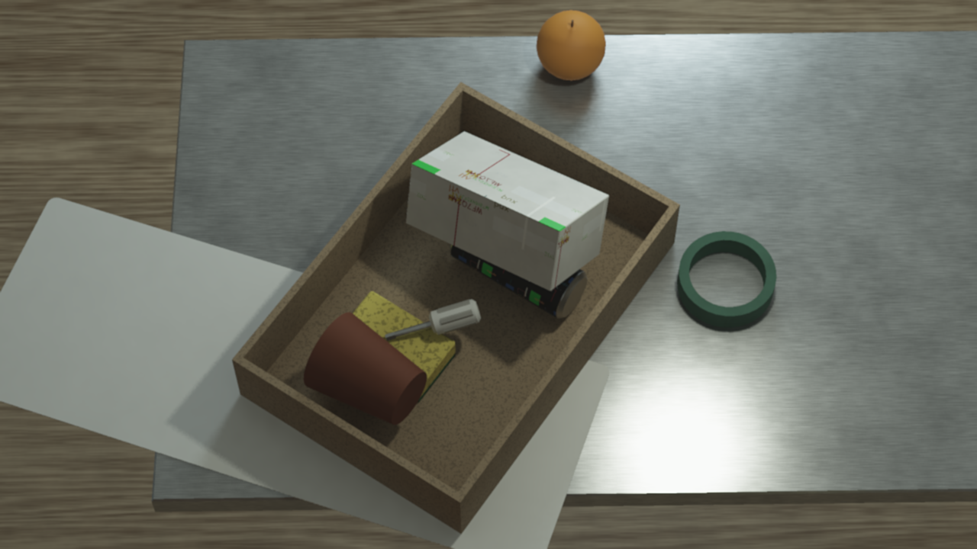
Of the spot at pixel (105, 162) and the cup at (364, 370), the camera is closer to the cup at (364, 370).
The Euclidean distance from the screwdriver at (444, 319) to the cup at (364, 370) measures 0.11 metres.
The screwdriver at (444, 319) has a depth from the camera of 2.03 metres.
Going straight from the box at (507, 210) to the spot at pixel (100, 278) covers 0.43 metres.
